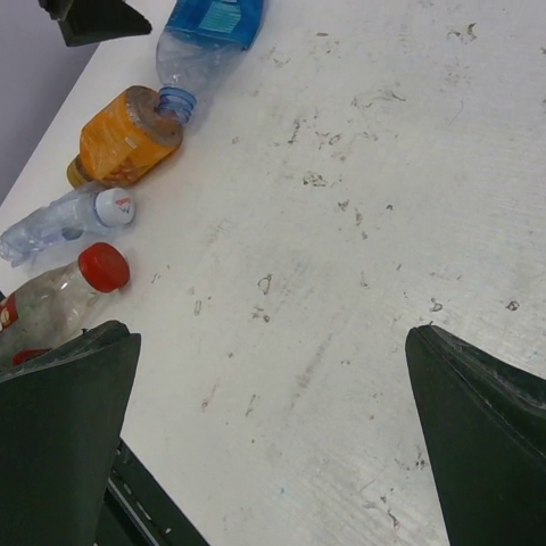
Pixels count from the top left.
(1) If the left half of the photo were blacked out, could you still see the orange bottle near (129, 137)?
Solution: no
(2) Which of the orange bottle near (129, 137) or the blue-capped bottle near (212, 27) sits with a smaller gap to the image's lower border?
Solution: the orange bottle
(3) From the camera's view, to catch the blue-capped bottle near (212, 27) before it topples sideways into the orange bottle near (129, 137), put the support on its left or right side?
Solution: left
